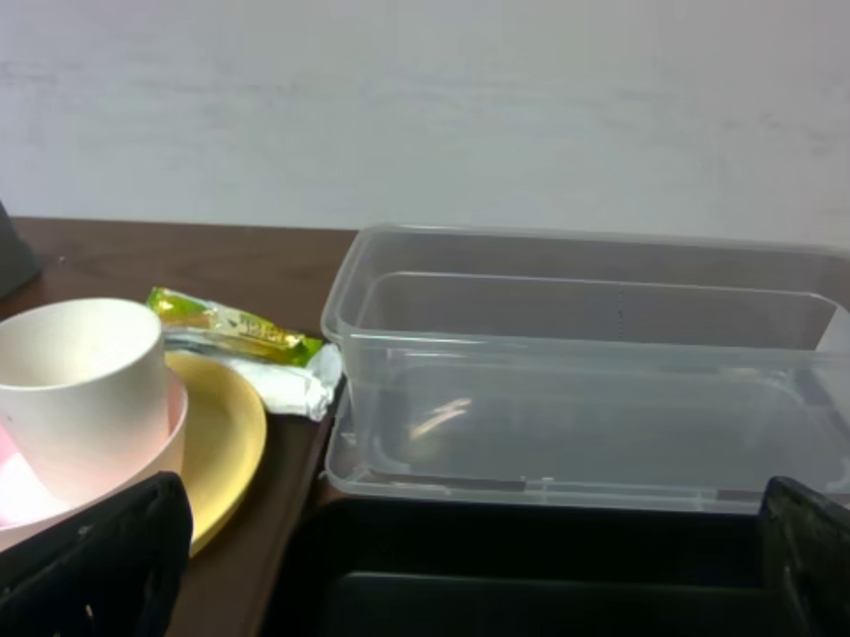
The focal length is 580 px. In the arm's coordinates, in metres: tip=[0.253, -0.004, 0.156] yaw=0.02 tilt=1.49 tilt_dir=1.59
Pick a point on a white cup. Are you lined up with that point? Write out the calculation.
White cup: pixel (71, 406)
Spot straight below the gripper: below the picture
Gap right in the picture ≈ -0.163 m
Gap up in the picture ≈ 0.121 m
Picture right, in the arm's axes = (cos(yaw), sin(yaw)) = (cos(0.02), sin(0.02)) = (1.000, 0.020)
Picture up, in the arm's axes = (-sin(yaw), cos(yaw)) = (-0.020, 1.000)
Move = gap right × picture right + gap up × picture up = -0.163 × (1.000, 0.020) + 0.121 × (-0.020, 1.000) = (-0.165, 0.118) m
Target = tip + move = (0.253, -0.004) + (-0.165, 0.118) = (0.088, 0.114) m
Length of the move = √((-0.165)² + 0.118²) = 0.203 m
Lined up (within 0.02 m)? 0.203 ≥ 0.02, so no
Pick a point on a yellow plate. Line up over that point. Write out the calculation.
Yellow plate: pixel (225, 443)
Spot straight below the gripper: below the picture
Gap right in the picture ≈ -0.130 m
Gap up in the picture ≈ 0.173 m
Picture right, in the arm's axes = (cos(yaw), sin(yaw)) = (cos(0.02), sin(0.02)) = (1.000, 0.020)
Picture up, in the arm's axes = (-sin(yaw), cos(yaw)) = (-0.020, 1.000)
Move = gap right × picture right + gap up × picture up = -0.130 × (1.000, 0.020) + 0.173 × (-0.020, 1.000) = (-0.133, 0.170) m
Target = tip + move = (0.253, -0.004) + (-0.133, 0.170) = (0.120, 0.166) m
Length of the move = √((-0.133)² + 0.170²) = 0.216 m
Lined up to begin with (within 0.02 m)? 0.216 ≥ 0.02, so no
